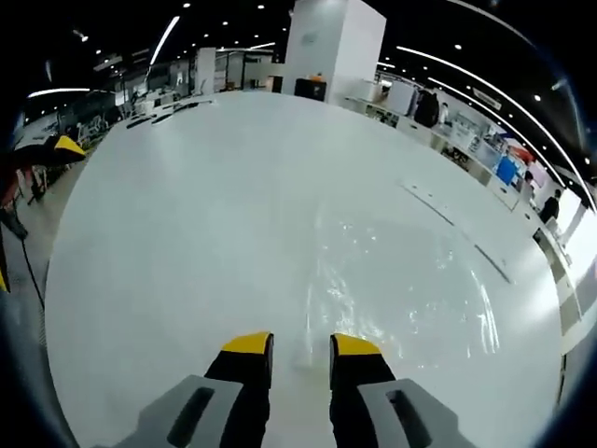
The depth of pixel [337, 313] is 15 cm.
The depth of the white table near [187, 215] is 20 cm.
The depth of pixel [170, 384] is 9 cm.
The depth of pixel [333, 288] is 17 cm.
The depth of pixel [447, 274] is 20 cm.
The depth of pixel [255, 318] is 14 cm.
